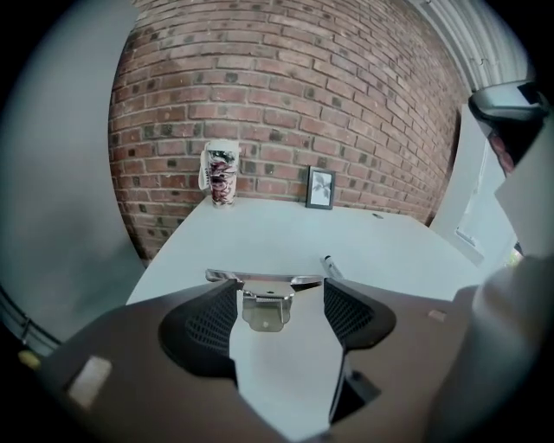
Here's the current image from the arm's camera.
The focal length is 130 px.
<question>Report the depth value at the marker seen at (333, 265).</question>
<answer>21.1 centimeters.</answer>
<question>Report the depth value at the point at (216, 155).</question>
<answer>27.9 centimeters.</answer>
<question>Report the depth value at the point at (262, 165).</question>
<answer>42.2 centimeters.</answer>
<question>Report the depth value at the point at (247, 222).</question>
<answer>31.5 centimeters.</answer>
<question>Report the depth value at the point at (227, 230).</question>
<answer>27.5 centimeters.</answer>
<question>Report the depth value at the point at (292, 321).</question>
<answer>13.3 centimeters.</answer>
